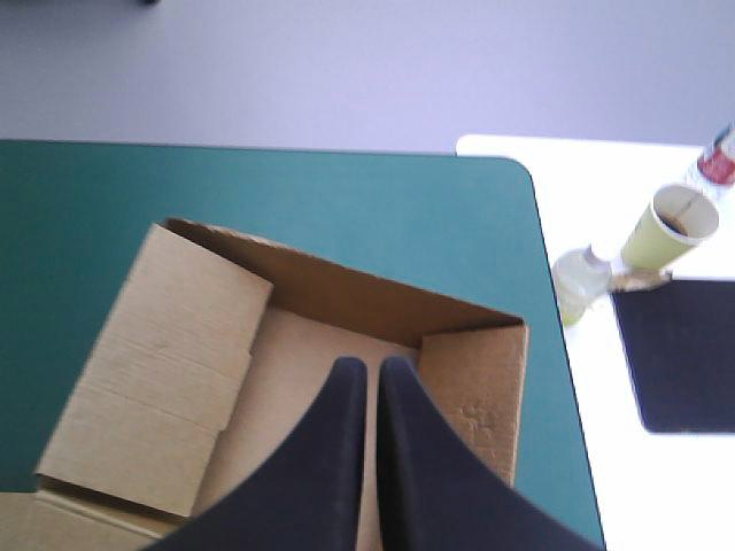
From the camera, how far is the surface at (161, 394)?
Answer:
0.388 metres
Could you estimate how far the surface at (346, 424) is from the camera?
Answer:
0.090 metres
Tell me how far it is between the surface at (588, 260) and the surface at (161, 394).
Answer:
0.474 metres
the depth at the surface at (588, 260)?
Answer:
0.643 metres
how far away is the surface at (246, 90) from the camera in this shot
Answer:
0.864 metres
